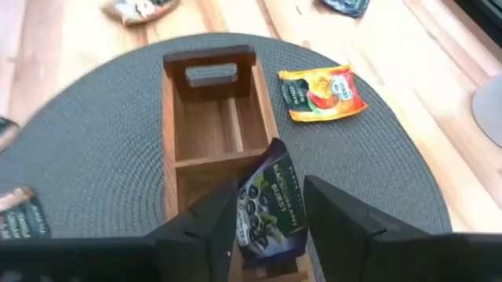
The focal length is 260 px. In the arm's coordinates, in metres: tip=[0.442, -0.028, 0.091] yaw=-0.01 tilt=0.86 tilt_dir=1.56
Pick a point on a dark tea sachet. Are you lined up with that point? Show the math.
Dark tea sachet: at (272, 230)
Spot straight below the gripper: (266, 212)
Offset right in the picture: about 0.004 m
Offset up in the picture: about -0.010 m
Picture right, in the arm's axes = (cos(yaw), sin(yaw)) = (cos(-0.01), sin(-0.01)) = (1.000, -0.010)
Picture up, in the arm's axes = (-sin(yaw), cos(yaw)) = (0.010, 1.000)
Move = offset right * picture right + offset up * picture up = 0.004 * (1.000, -0.010) + (-0.010) * (0.010, 1.000) = (0.004, -0.010) m
Target = tip + move = (0.442, -0.028) + (0.004, -0.010) = (0.446, -0.038) m
Distance to move = sqrt(0.004^2 + (-0.010)^2) = 0.011 m
Lined up (within 0.02 m)? 0.011 < 0.02, so yes
